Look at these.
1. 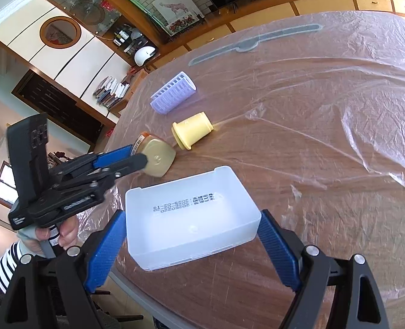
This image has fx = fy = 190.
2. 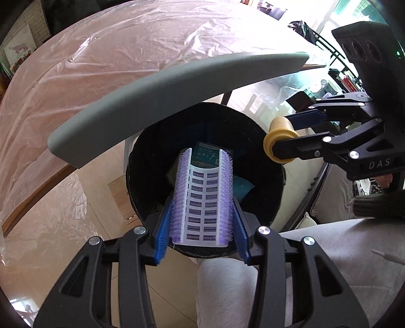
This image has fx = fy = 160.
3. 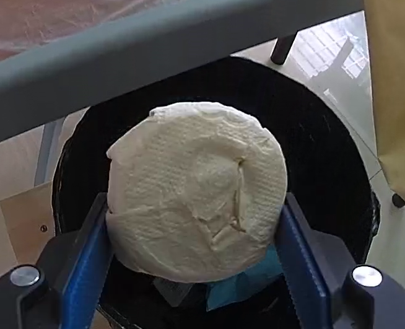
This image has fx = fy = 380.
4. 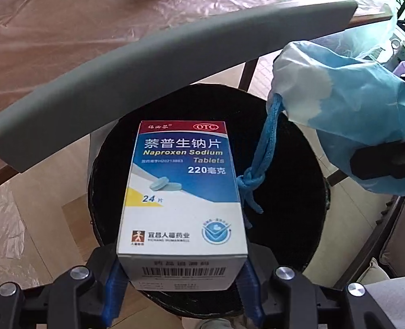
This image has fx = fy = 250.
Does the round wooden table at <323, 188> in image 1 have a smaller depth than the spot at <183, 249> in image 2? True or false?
True
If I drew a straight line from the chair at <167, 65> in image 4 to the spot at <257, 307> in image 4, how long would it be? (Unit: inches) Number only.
4.5
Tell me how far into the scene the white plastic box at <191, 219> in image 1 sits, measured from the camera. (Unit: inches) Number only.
4.1
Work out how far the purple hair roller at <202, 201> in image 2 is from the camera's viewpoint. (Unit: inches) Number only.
3.8
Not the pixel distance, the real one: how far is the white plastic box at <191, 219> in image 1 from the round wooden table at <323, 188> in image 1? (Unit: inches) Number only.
4.0
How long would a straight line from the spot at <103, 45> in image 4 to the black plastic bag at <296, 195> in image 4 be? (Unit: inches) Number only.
9.1
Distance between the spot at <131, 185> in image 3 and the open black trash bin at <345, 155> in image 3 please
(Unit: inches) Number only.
9.6
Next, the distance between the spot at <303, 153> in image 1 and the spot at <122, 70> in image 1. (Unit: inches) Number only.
97.0
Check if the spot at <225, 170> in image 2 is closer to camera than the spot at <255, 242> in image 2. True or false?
False
